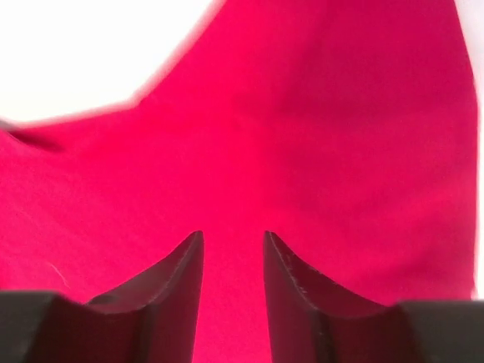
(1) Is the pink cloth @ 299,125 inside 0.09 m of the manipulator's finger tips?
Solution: no
